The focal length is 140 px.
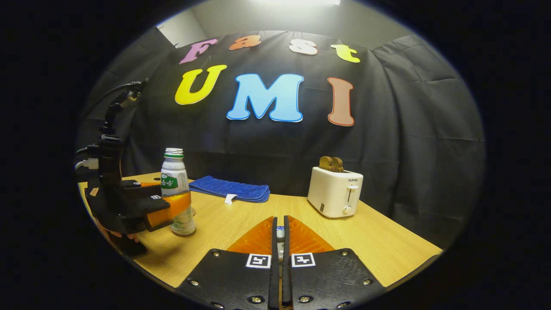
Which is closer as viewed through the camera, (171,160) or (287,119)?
(171,160)

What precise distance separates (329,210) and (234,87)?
29.20 inches

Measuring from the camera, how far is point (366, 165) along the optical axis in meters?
0.591

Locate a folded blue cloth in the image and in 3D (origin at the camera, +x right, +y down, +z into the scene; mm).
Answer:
(230, 189), at (-187, 144, 525)

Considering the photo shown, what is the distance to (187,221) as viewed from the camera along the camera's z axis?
19.3 cm

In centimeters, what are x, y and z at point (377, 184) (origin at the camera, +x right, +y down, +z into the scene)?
(50.4, 14.7, 53.8)

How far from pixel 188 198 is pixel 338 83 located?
0.835m

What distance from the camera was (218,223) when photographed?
0.952 ft

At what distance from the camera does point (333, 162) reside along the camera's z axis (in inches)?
18.66

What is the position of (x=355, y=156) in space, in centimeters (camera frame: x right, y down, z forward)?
(39.7, -1.2, 60.6)

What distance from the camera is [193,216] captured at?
29.1 centimetres

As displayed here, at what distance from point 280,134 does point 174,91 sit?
73.4 centimetres

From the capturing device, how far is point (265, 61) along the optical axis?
1.963ft

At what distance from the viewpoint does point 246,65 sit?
597mm

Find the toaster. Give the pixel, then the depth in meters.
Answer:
(334, 191), 0.369 meters

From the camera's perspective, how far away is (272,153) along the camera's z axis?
61.2cm

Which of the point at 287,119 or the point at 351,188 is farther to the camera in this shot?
the point at 287,119

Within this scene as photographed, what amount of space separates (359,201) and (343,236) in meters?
0.359

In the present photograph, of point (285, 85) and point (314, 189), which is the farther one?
point (285, 85)
